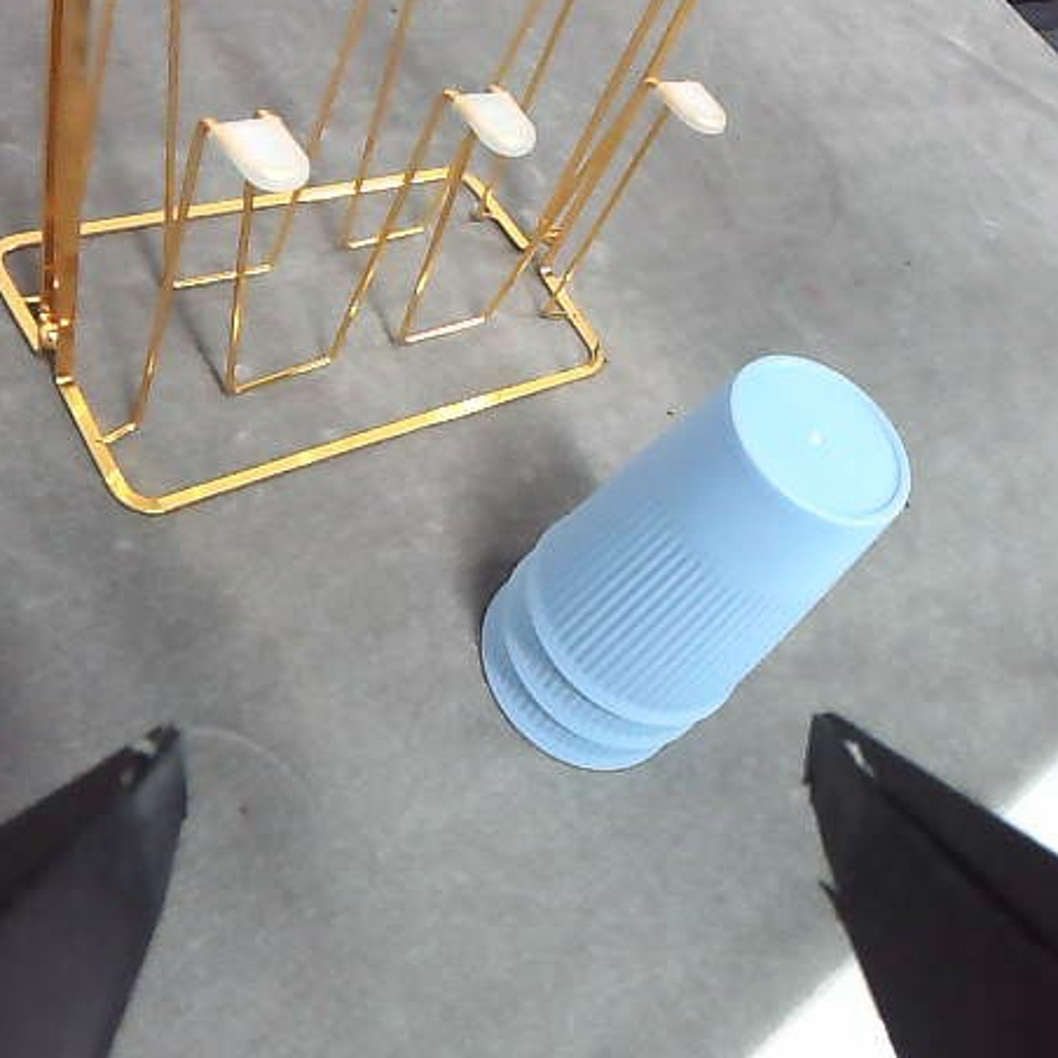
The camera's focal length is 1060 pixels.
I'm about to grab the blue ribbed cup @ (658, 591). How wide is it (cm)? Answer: 6.7 centimetres
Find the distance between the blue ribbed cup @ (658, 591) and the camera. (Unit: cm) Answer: 30.2 centimetres
